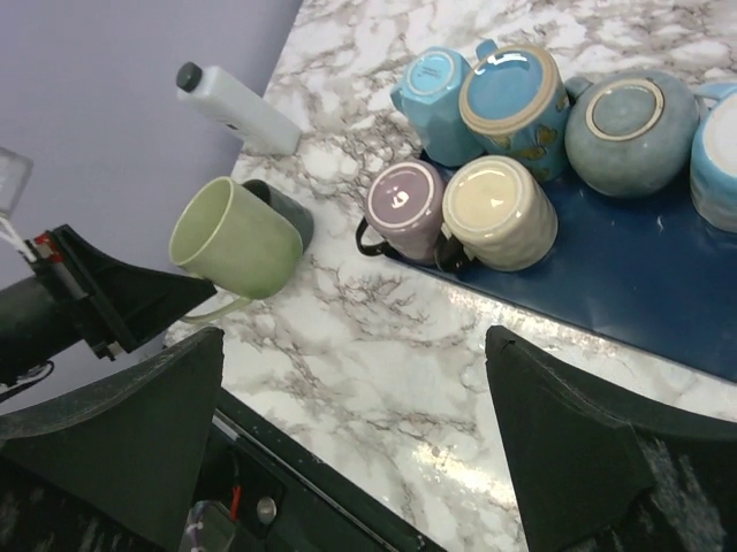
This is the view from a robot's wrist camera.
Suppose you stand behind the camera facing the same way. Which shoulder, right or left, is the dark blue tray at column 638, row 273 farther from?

left

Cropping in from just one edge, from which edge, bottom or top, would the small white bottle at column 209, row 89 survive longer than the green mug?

bottom

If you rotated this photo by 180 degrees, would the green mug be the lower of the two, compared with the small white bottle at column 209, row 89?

no

